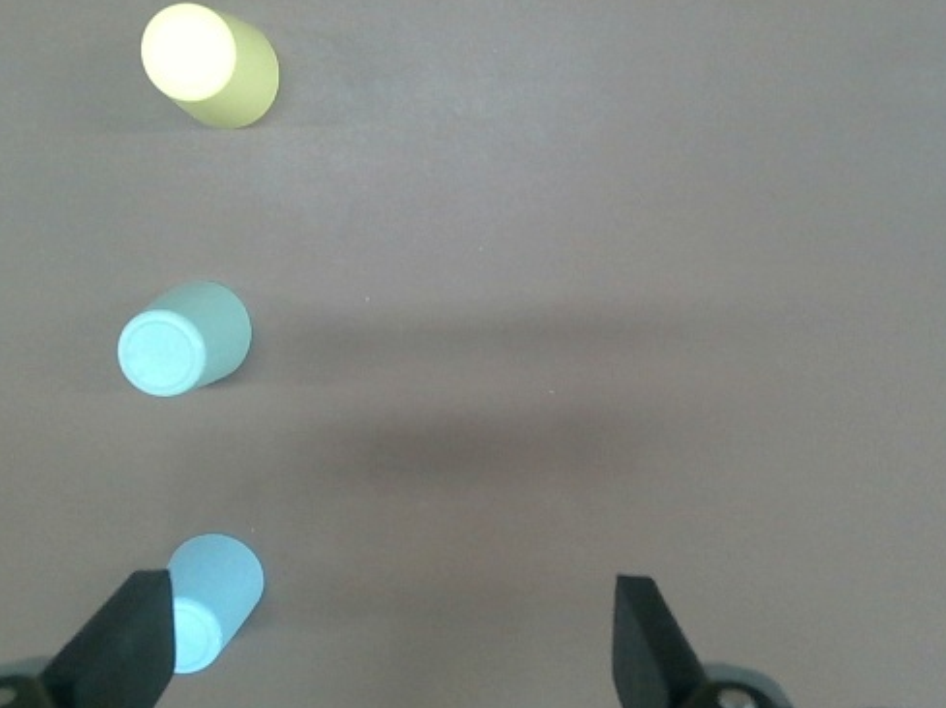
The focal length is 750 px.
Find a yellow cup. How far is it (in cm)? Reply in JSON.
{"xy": [207, 60], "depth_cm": 44.2}
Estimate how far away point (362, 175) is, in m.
0.538
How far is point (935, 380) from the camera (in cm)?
57.2
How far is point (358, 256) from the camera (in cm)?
54.8
